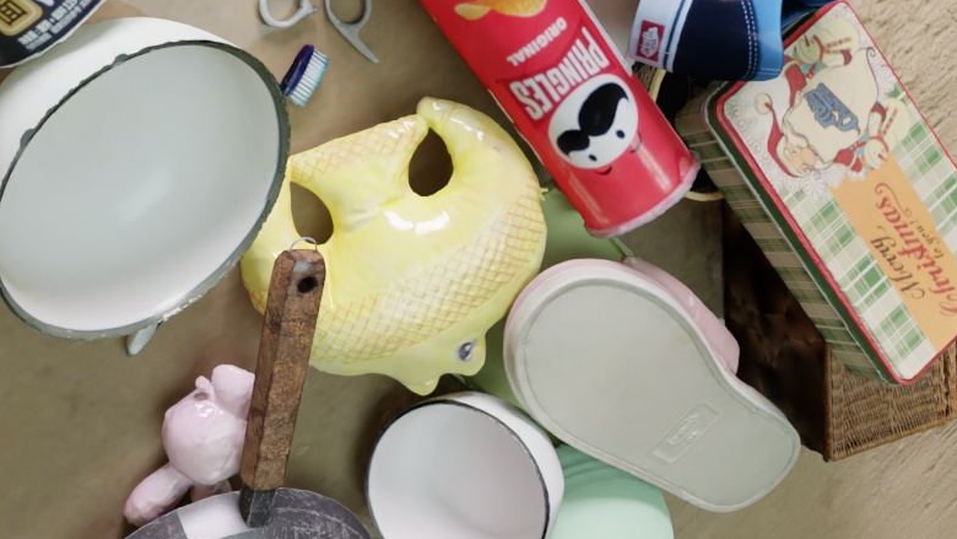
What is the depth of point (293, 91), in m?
0.579
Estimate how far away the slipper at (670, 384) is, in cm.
68.5
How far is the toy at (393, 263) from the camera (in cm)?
60.7
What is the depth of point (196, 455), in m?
0.586
